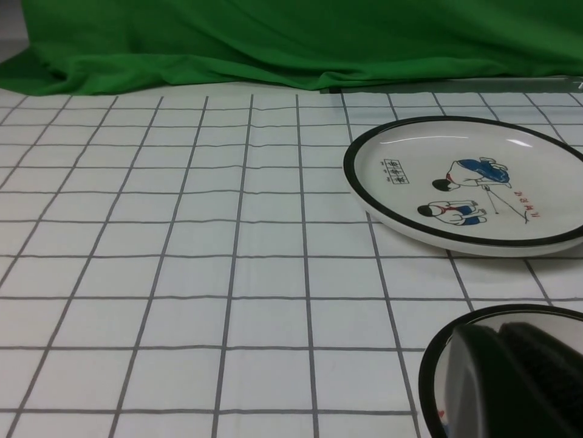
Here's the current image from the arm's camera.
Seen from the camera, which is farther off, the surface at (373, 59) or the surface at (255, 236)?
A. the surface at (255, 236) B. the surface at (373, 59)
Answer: B
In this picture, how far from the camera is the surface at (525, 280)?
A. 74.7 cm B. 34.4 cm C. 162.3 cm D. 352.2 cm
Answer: B
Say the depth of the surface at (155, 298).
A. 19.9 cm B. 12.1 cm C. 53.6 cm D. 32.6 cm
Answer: D
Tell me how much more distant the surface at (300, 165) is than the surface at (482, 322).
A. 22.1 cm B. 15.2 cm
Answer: A
